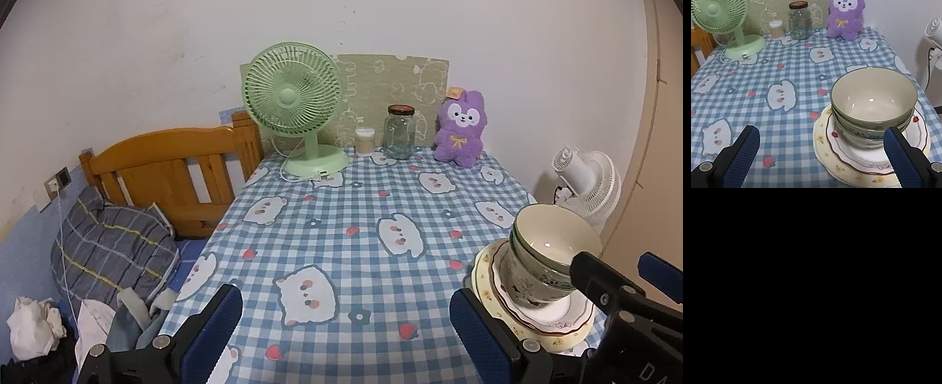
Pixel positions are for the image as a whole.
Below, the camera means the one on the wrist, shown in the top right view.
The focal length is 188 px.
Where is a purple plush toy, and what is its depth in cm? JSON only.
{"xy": [847, 13], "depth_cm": 64.4}
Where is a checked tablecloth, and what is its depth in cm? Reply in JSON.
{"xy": [777, 119], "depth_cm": 39.7}
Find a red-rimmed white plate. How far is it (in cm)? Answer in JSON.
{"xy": [847, 151], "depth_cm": 28.0}
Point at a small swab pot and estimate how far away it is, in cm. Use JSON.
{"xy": [776, 30], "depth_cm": 69.7}
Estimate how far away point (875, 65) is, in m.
0.55
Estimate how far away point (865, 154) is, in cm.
28.8
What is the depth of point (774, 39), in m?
0.73
